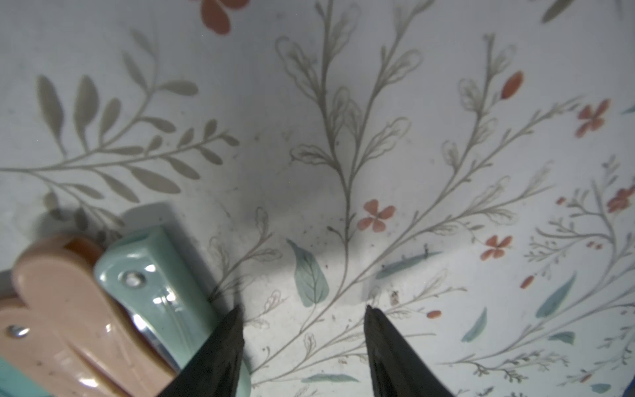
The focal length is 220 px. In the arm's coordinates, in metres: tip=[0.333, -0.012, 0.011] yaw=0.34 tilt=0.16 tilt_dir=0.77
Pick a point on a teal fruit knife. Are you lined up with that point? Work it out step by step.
Teal fruit knife: at (142, 273)
Going straight down, the gripper lands at: (307, 310)
Error right in the image ~ -0.055 m
Error up in the image ~ 0.033 m
Image right, in the arm's axes = (cos(yaw), sin(yaw)) = (cos(0.34), sin(0.34)) = (0.943, 0.333)
Image up, in the arm's axes = (-sin(yaw), cos(yaw)) = (-0.333, 0.943)
Move = error right * image right + error up * image up = -0.055 * (0.943, 0.333) + 0.033 * (-0.333, 0.943) = (-0.063, 0.013) m
Goal = tip + move = (0.333, -0.012) + (-0.063, 0.013) = (0.270, 0.001) m
Length of the move = sqrt((-0.063)**2 + 0.013**2) = 0.064 m
Lined up (within 0.02 m)? 0.064 >= 0.02, so no
